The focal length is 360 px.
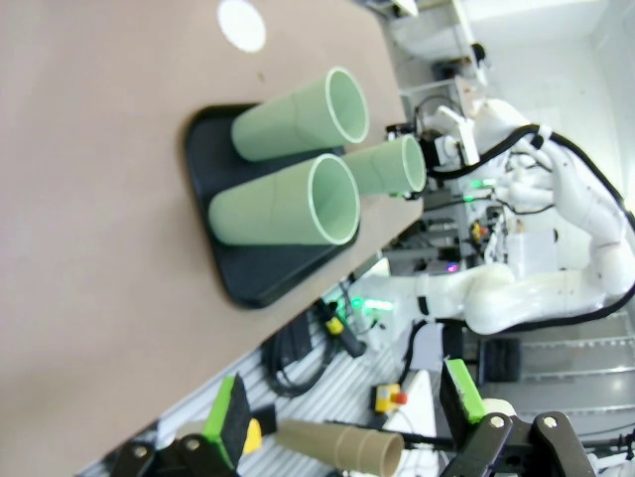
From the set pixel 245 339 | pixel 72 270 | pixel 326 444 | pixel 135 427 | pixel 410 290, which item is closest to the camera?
pixel 72 270

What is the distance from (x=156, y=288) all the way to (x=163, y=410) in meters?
0.13

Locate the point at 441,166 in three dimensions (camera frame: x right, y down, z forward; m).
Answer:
(0.253, -0.160, 0.699)

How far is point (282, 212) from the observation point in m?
0.33

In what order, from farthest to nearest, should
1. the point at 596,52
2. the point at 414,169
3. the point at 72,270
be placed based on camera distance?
the point at 596,52
the point at 414,169
the point at 72,270

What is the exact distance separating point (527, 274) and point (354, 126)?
1.99 meters

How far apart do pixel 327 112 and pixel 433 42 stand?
370.1 cm

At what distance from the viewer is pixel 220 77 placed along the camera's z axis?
0.43 meters

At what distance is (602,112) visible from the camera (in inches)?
120.44

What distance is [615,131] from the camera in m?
3.02

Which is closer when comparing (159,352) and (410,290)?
(159,352)

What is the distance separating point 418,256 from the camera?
2637 mm

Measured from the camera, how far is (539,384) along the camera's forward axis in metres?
2.72

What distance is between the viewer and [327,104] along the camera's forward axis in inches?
13.52

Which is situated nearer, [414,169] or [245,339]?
[245,339]

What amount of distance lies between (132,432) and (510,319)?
0.76 metres

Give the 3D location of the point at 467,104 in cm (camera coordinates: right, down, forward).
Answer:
(82.7, -76.9, 176.9)

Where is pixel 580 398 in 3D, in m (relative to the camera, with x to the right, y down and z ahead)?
(2.259, 1.323, 2.296)

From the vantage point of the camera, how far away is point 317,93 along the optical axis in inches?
13.68

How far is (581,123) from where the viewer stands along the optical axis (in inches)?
128.21

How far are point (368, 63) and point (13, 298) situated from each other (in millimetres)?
849

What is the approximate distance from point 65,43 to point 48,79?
0.05m

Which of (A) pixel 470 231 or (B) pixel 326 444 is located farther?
(A) pixel 470 231
